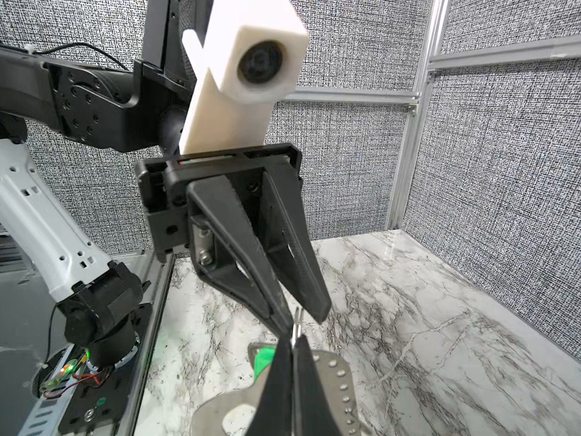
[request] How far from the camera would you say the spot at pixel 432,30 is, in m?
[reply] 0.639 meters
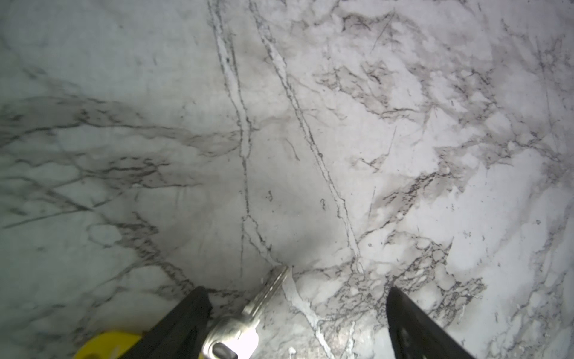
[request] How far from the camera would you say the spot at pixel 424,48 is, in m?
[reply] 0.171 meters
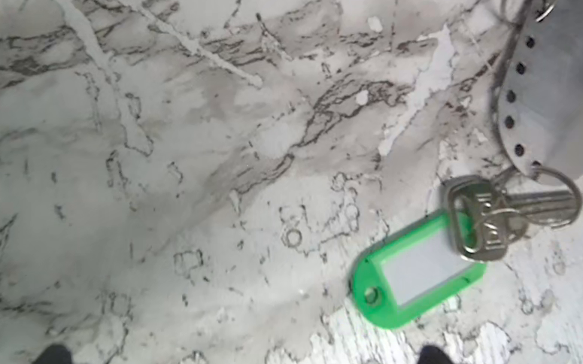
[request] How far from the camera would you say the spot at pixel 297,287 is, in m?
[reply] 0.165 meters
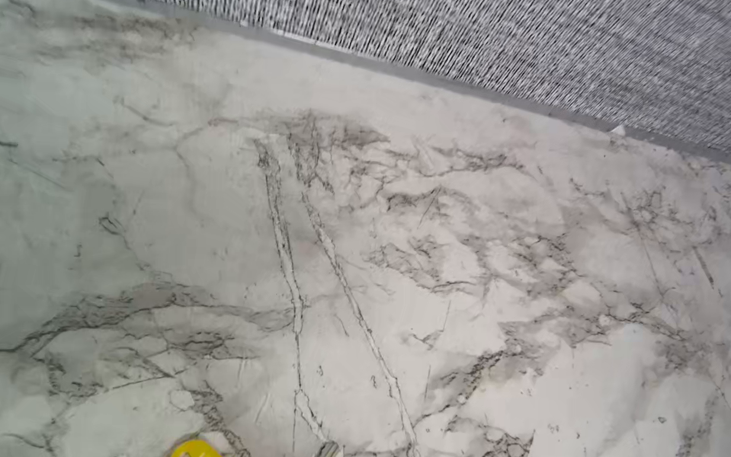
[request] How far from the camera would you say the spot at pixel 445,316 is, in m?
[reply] 0.276 meters
